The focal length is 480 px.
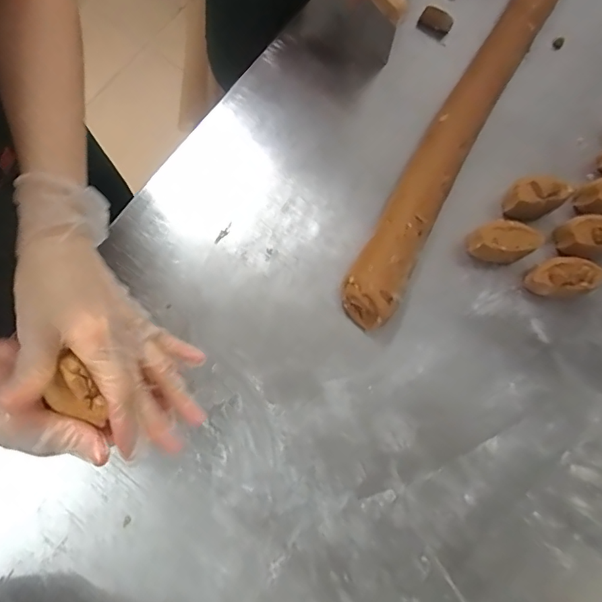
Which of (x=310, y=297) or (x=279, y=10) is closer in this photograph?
(x=310, y=297)

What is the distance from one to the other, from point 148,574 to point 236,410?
0.546ft

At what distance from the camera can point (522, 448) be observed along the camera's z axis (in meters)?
0.539

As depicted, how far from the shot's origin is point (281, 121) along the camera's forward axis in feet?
1.891

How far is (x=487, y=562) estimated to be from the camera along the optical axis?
0.516 meters

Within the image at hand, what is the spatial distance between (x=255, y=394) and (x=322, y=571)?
6.75 inches

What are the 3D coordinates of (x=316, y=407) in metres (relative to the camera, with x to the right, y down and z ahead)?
(0.010, 0.106, 0.518)

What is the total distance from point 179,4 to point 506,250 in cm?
141.3

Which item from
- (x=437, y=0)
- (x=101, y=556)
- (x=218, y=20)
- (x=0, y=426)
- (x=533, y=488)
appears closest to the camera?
(x=0, y=426)

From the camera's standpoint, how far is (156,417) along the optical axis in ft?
1.072

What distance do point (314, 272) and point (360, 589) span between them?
1.002ft

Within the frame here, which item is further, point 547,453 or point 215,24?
point 215,24

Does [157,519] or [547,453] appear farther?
[547,453]

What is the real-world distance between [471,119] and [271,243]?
0.268 metres

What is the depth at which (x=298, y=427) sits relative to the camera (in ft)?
1.679

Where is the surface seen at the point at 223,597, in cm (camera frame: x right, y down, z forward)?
(-7.7, 26.9, 47.3)

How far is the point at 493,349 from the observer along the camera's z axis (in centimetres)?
55.7

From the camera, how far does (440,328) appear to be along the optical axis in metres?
0.552

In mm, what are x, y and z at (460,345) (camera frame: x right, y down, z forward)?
(165, 43, 554)

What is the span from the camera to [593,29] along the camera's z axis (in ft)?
2.133

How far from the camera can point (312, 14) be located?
630mm

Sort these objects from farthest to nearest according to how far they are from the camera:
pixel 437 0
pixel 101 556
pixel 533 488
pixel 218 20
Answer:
pixel 218 20, pixel 437 0, pixel 533 488, pixel 101 556

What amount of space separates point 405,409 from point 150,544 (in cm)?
28.3
